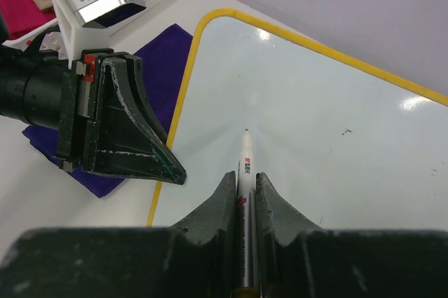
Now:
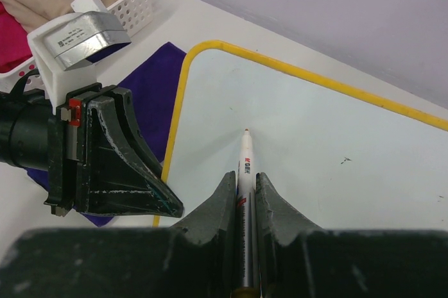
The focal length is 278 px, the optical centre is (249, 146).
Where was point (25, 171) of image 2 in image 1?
[28, 140]
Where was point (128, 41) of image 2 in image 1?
[143, 6]
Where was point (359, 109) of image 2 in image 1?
[362, 81]
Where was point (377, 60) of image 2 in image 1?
[379, 54]
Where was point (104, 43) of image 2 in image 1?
[123, 1]
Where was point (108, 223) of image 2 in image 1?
[110, 194]
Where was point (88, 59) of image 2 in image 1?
[104, 21]
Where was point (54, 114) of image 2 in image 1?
[69, 68]
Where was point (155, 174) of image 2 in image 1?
[161, 139]
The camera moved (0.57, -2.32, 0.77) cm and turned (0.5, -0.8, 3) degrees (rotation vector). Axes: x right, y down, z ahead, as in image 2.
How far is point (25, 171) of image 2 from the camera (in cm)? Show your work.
In image 1: (28, 140)
Lens distortion: small
With the camera's turn undone = (28, 140) rotated by (-0.5, 0.8, -3) degrees = (34, 154)
Disparity in y = 154 − 171 = -17 px
Pixels from centre = 154 − 146 = 8 px
Depth = (focal length × move down − pixels from centre × move ahead) / disparity = (278 × (-2.32) − 8 × 0.77) / (-17) = (-644.96 − 6.16) / (-17) = -651.12 / (-17) = 38.3 cm
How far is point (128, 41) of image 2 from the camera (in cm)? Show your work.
In image 1: (143, 6)
Lens distortion: small
With the camera's turn undone = (143, 6) rotated by (-0.5, 0.8, -3) degrees = (141, 15)
Disparity in y = 15 − 41 = -26 px
Pixels from centre = 15 − 146 = -131 px
Depth = (focal length × move down − pixels from centre × move ahead) / disparity = (278 × (-2.32) − (-131) × 0.77) / (-26) = (-644.96 − (-100.87)) / (-26) = -544.09 / (-26) = 20.9 cm
